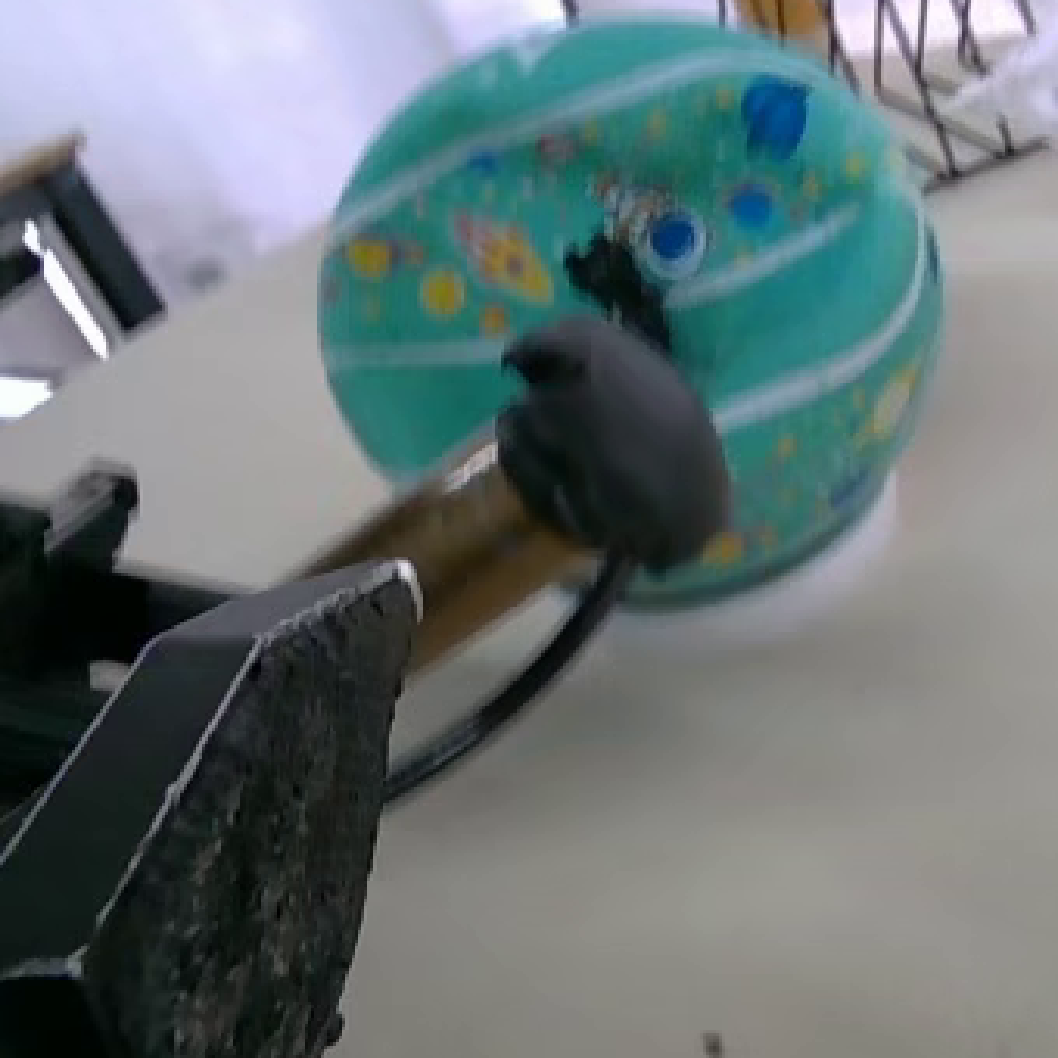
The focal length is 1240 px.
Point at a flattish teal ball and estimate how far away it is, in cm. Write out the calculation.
Position in the image: (704, 144)
Opposite edges: (369, 149), (909, 426)
Size in pixels = sqrt((909 - 369)^2 + (426 - 149)^2) = 607 px
Actual size: about 17.8 cm
Depth = focal length * actual size / size in pixels = 1240 * 17.8 / 607 = 36.4 cm
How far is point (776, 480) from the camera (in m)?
0.33
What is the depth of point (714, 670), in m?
0.34
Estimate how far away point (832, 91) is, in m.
0.32
